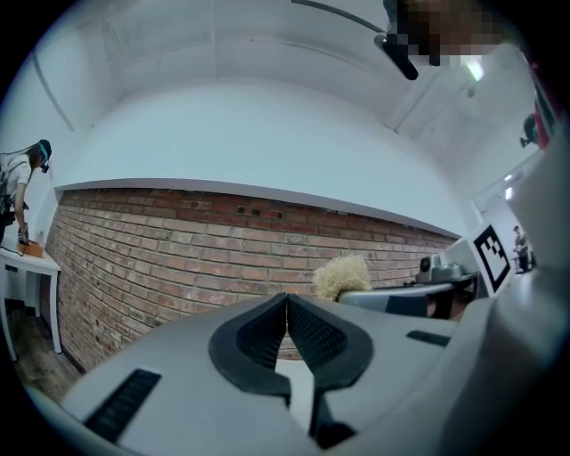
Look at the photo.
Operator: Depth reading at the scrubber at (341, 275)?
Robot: ~4.4 inches
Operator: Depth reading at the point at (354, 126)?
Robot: ~38.8 inches
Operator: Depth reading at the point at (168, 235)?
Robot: ~20.9 inches
